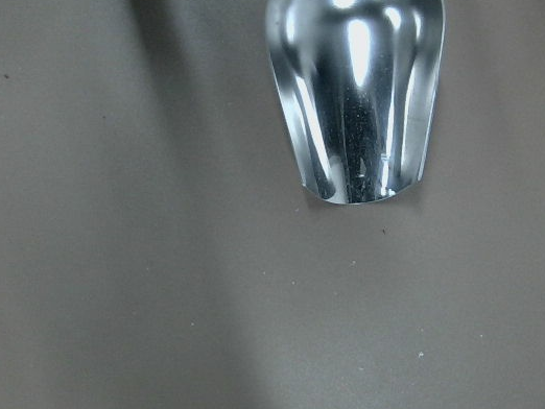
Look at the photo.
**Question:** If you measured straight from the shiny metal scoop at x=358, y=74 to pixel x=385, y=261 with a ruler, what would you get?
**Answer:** 114 millimetres.

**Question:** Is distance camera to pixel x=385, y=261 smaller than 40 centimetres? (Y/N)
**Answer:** Y.

